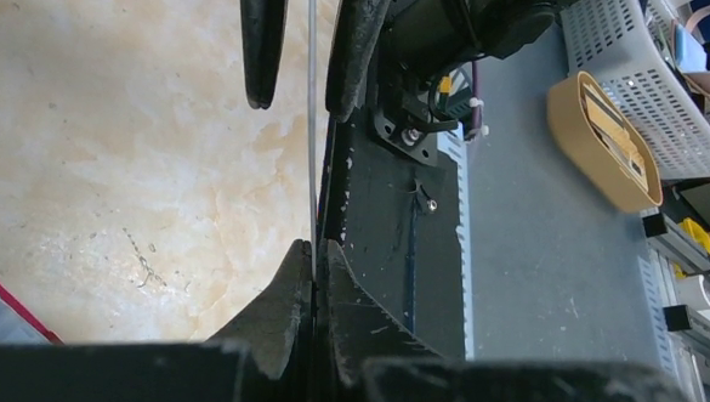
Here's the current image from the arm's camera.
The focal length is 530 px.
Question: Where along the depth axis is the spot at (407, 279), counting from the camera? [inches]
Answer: 13.9 inches

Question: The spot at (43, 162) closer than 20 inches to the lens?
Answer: yep

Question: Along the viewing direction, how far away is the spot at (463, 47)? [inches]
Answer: 15.0 inches

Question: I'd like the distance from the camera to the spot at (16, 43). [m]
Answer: 0.221 metres

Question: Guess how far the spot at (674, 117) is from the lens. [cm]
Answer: 70.1 centimetres

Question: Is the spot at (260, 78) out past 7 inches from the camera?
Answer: nope

